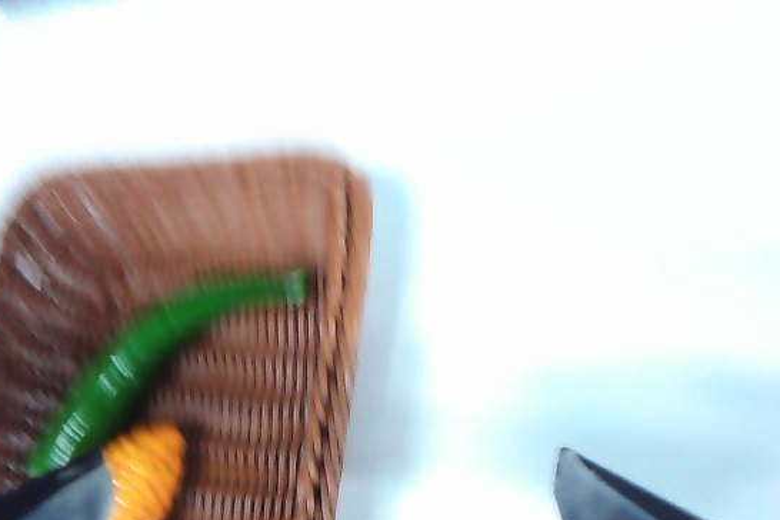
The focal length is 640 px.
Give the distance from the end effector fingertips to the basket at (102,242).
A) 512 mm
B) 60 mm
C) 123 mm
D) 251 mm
D
